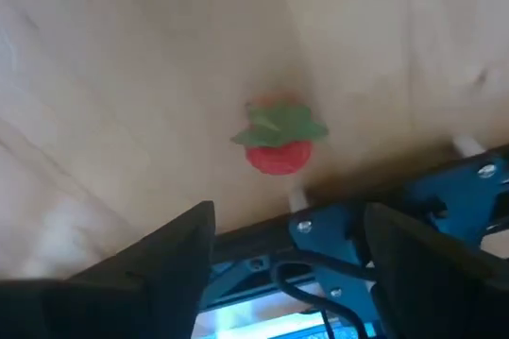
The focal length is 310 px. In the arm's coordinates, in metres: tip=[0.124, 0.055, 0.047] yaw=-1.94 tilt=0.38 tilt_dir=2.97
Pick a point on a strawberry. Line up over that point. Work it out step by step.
Strawberry: at (279, 139)
Where the gripper would land: (278, 122)
Error right in the picture: about 0.001 m
Error up in the picture: about -0.007 m
Picture right, in the arm's axes = (cos(yaw), sin(yaw)) = (cos(-1.94), sin(-1.94)) = (-0.361, -0.933)
Picture up, in the arm's axes = (-sin(yaw), cos(yaw)) = (0.933, -0.361)
Move = error right * picture right + error up * picture up = 0.001 * (-0.361, -0.933) + (-0.007) * (0.933, -0.361) = (-0.007, 0.002) m
Target = tip + move = (0.124, 0.055) + (-0.007, 0.002) = (0.117, 0.057) m
Distance to move = sqrt((-0.007)^2 + 0.002^2) = 0.007 m
Already lined up (within 0.02 m)? 0.007 < 0.02, so yes
